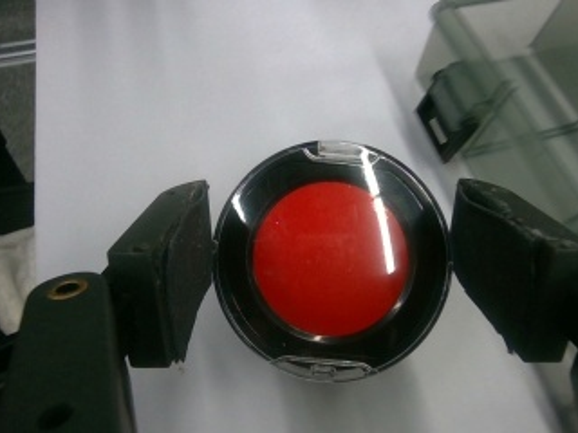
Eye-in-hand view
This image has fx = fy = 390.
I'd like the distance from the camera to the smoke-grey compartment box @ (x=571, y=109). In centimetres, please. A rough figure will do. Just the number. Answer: 17
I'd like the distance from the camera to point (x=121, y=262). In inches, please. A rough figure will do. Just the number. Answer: 3
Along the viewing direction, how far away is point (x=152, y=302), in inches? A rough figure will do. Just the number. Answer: 3
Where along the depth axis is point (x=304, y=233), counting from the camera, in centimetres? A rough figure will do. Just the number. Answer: 9
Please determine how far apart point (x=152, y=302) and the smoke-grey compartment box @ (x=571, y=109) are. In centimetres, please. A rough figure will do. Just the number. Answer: 19
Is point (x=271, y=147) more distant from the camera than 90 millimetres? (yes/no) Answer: yes
